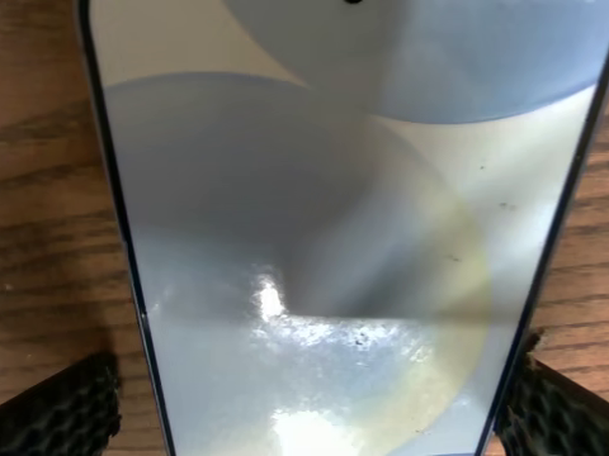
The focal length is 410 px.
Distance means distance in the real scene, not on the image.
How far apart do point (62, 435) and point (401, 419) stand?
70mm

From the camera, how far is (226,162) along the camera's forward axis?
2.71 inches

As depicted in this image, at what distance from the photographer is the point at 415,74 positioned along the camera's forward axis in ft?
0.206

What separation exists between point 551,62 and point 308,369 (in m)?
0.071

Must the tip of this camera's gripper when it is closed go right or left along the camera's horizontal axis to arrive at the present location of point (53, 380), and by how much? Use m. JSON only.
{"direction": "left", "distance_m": 0.042}

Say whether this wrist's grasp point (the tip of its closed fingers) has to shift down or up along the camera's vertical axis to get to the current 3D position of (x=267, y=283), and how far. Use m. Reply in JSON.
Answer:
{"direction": "up", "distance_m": 0.023}

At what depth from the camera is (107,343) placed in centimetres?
9.1

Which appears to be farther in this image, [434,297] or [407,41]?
[434,297]

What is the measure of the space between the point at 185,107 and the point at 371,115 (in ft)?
0.096

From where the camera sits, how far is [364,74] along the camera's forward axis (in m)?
0.063

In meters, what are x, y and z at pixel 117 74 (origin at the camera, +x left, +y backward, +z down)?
(0.029, -0.063, -0.024)

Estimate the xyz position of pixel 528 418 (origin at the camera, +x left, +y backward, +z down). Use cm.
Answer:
(-4.5, -8.4, 3.8)

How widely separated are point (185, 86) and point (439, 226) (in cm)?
4.9

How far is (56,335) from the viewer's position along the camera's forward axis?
89 millimetres

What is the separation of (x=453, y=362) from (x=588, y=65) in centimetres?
6.1

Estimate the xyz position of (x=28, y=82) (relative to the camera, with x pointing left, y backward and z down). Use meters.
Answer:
(0.045, -0.065, -0.024)

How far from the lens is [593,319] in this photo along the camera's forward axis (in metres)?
0.092

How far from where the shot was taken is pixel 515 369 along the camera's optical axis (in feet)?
0.288

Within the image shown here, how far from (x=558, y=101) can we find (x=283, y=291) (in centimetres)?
5.7

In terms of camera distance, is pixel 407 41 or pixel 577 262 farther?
pixel 577 262

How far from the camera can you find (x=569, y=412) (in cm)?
7.1

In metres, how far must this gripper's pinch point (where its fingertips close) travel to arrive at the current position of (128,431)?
0.047

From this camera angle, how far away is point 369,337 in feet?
0.279

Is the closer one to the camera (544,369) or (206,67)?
(206,67)

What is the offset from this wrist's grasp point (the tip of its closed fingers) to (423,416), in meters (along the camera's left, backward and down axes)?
(-0.031, 0.000, 0.009)
